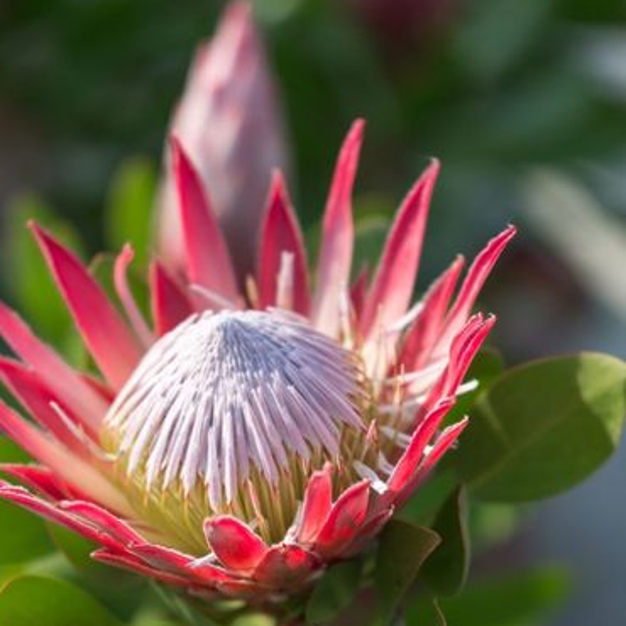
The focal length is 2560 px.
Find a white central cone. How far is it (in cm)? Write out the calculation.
Location: (232, 422)
Edges: (124, 483), (347, 354)
Size in the image = sqrt((347 - 124)^2 + (483 - 354)^2) = 258 px
True size ≈ 6.4 cm
Depth = focal length * true size / size in the image = 2560 * 6.4 / 258 = 63.5 cm
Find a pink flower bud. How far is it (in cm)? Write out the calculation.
Location: (227, 139)
Edges: (237, 271), (241, 0)
Size in the image = sqrt((241 - 237)^2 + (271 - 0)^2) = 271 px
True size ≈ 8.8 cm
Depth = focal length * true size / size in the image = 2560 * 8.8 / 271 = 83.1 cm
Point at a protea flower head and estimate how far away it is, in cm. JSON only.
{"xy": [236, 393], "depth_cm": 63.4}
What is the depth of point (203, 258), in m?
0.685
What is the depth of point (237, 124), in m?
0.825
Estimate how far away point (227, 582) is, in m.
0.617
